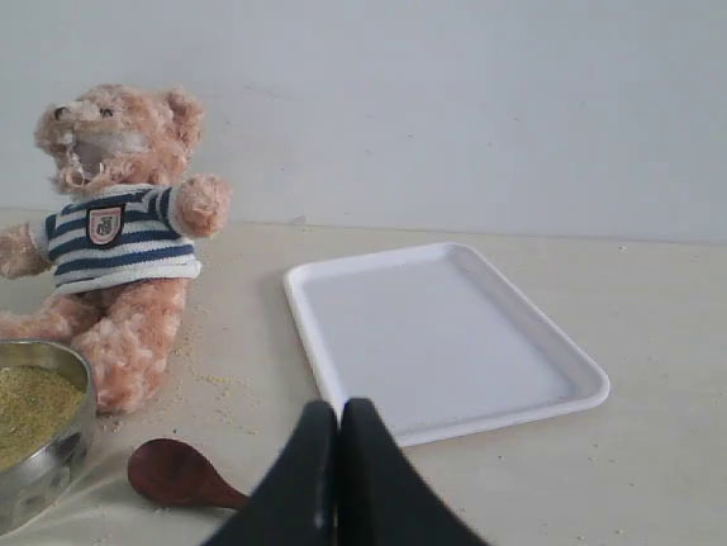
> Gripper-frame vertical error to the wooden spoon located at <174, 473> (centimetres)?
Down 16.9 cm
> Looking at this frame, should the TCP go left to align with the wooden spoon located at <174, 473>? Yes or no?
Yes
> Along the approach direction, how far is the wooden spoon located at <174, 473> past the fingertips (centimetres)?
21.1 cm
